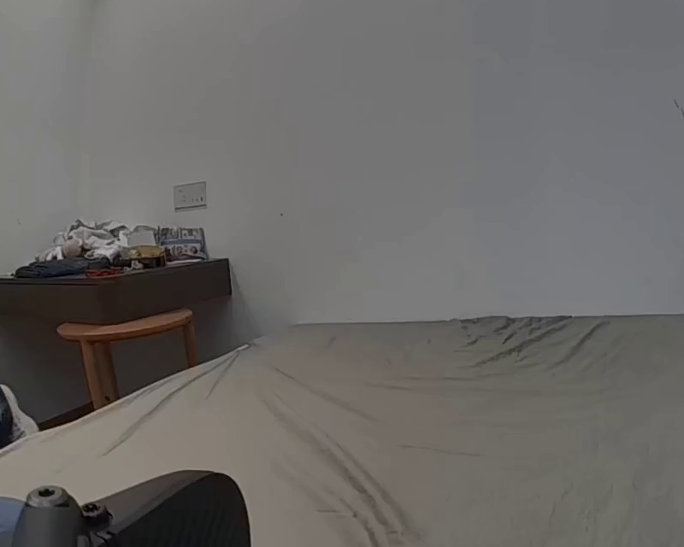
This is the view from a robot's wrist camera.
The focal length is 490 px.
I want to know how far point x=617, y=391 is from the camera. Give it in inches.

29.9

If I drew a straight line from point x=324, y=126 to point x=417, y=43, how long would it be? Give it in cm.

42.2

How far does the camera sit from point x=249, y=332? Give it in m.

1.881

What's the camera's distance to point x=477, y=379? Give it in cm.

97.6

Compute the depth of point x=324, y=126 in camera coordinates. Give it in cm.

165.0

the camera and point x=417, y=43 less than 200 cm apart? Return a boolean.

True

